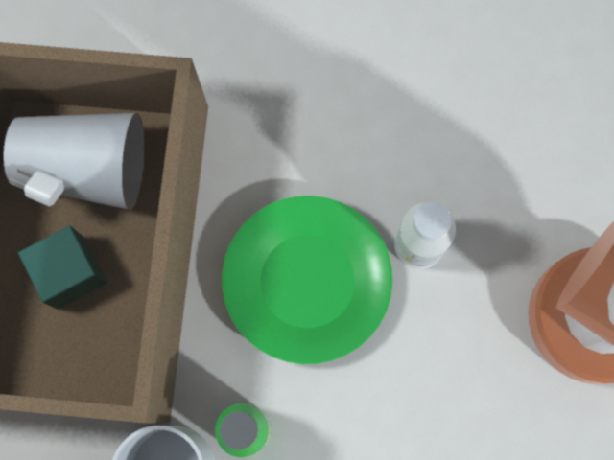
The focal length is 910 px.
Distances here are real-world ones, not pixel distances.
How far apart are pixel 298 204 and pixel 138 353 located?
0.653ft

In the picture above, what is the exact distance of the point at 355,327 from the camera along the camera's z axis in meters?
0.819

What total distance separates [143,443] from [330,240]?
0.248 m

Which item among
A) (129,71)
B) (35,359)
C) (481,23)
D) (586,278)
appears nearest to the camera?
(586,278)

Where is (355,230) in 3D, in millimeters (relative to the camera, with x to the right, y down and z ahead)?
(45, 0, 836)

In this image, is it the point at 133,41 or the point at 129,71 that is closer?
the point at 129,71

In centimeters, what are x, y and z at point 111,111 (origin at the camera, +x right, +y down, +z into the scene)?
(-18.8, -11.4, 87.5)

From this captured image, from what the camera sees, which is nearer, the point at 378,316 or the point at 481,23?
the point at 378,316

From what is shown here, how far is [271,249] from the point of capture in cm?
84.3

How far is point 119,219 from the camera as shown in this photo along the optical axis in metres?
0.852

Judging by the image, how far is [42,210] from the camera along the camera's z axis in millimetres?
855

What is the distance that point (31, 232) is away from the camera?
0.851 meters

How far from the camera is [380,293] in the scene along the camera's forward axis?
82.2 centimetres

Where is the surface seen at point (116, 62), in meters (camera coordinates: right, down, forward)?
(-0.159, -0.140, 0.760)

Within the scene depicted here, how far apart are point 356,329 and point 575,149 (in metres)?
0.272

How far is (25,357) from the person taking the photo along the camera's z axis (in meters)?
0.827

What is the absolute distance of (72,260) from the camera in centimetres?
79.3

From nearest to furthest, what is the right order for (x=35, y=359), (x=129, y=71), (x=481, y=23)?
1. (x=129, y=71)
2. (x=35, y=359)
3. (x=481, y=23)

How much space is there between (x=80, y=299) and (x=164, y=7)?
29.9 cm

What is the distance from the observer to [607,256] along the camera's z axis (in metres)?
0.658

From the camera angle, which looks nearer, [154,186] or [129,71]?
[129,71]

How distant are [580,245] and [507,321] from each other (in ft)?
0.330

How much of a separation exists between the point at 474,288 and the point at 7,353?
16.96 inches
